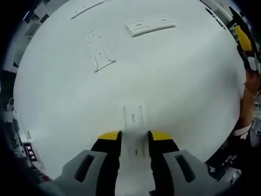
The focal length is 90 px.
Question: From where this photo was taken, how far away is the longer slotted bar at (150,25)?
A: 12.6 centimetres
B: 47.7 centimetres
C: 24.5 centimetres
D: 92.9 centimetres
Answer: A

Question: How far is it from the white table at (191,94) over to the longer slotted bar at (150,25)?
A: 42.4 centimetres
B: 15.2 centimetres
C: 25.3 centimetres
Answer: B

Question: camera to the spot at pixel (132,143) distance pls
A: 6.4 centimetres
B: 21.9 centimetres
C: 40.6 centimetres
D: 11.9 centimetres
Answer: D

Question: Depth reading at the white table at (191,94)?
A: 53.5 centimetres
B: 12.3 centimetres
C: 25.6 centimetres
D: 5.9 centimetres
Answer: B

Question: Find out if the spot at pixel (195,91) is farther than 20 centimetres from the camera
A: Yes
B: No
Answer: B

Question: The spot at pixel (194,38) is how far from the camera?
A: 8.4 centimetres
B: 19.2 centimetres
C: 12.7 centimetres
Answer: C

